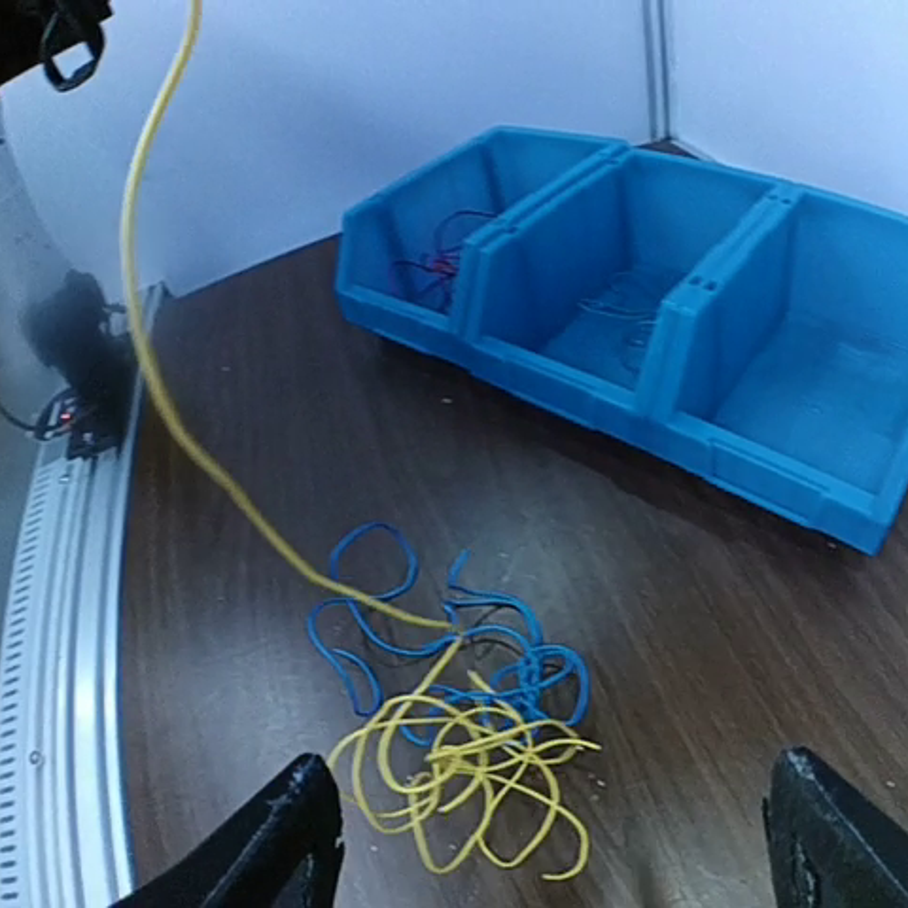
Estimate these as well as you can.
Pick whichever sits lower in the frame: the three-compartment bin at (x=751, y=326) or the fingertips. The fingertips
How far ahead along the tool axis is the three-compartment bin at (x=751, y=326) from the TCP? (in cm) 37.7 centimetres
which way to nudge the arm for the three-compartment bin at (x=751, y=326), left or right Right
